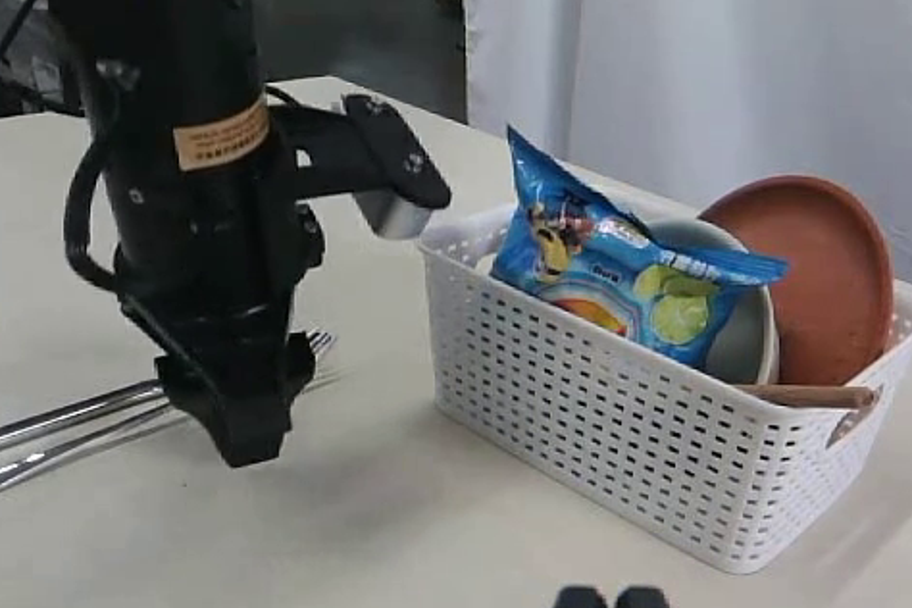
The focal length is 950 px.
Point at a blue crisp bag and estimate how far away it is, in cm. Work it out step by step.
Position in the image: (576, 253)
Endpoints: (589, 320), (638, 220)
Size in the image = √((638 − 589)² + (320 − 220)²) = 111 px
True size ≈ 4.6 cm
Depth = focal length × true size / size in the image = 950 × 4.6 / 111 = 39.4 cm
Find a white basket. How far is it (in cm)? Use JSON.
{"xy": [716, 470], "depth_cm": 38.2}
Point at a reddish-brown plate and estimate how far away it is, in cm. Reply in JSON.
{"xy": [832, 301], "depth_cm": 43.5}
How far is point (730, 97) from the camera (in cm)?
100.1
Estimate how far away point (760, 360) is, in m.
0.401
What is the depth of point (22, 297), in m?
0.556
